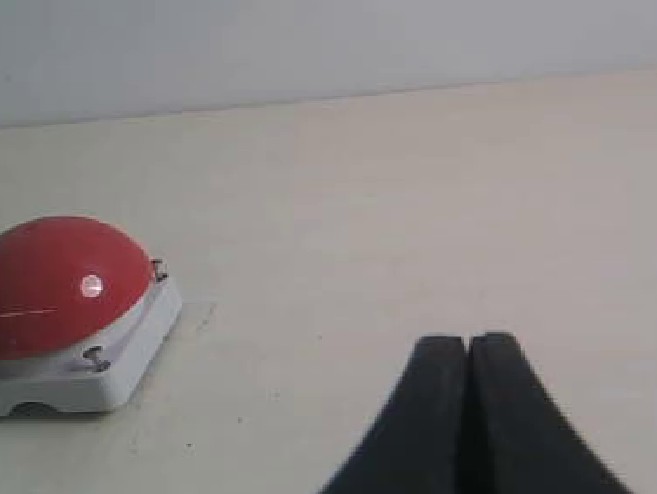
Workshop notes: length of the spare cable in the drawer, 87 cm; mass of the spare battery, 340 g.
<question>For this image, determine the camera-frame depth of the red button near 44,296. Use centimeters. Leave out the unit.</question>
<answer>38.7</answer>
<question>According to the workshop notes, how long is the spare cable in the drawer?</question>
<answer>The spare cable in the drawer is 87 cm long.</answer>
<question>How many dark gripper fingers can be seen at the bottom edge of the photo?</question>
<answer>Two fingers</answer>
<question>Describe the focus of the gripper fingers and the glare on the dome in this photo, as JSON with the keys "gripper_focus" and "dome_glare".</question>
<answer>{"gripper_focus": "blurry", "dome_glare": "small bright spot"}</answer>
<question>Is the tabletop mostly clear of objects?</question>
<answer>Yes, most of the tabletop is empty.</answer>
